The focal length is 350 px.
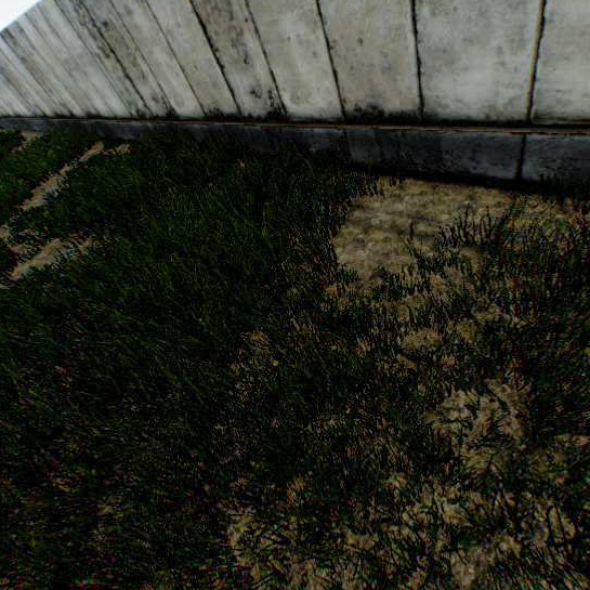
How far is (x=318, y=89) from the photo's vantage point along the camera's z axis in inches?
196

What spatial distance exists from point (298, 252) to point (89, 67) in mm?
8975

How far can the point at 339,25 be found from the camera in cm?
410

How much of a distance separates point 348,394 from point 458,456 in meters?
0.98

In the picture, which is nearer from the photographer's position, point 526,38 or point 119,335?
point 526,38

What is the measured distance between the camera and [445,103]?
402 cm

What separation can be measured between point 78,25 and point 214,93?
4.39m

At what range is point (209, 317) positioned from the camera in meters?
4.21

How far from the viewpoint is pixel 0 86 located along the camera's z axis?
16.1 m

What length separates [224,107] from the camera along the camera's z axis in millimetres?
6701

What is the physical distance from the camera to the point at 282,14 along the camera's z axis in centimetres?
446

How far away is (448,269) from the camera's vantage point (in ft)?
12.8

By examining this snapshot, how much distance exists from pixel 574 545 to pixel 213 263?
13.5ft

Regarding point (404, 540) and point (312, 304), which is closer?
point (404, 540)

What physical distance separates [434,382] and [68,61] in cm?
1240

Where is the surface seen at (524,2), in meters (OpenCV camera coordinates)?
(2.04, -2.60, 2.95)

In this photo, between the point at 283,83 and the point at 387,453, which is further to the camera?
the point at 283,83

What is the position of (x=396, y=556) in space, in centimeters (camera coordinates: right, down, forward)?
(72, 184, 253)

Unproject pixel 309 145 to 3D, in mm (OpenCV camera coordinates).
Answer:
(252, -2636, 5960)

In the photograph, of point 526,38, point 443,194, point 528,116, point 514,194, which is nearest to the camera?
point 526,38

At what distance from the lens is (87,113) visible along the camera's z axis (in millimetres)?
11598

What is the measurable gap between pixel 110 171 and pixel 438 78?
27.8ft

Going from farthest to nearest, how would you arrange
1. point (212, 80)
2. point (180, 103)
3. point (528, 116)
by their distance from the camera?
point (180, 103) → point (212, 80) → point (528, 116)
